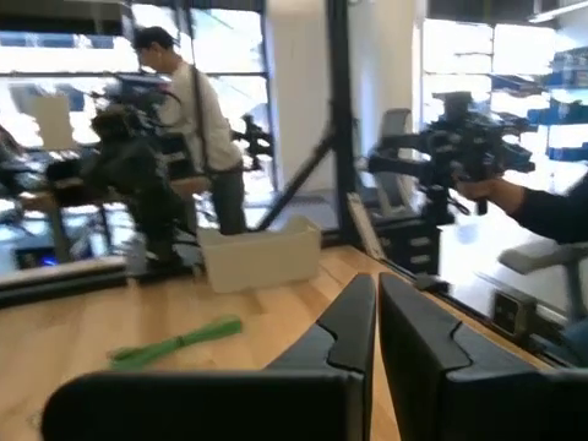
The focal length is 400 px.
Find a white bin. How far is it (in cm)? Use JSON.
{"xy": [262, 259], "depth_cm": 63.3}
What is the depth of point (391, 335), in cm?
8.7
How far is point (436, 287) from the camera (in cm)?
60.8
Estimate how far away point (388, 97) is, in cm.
371.8
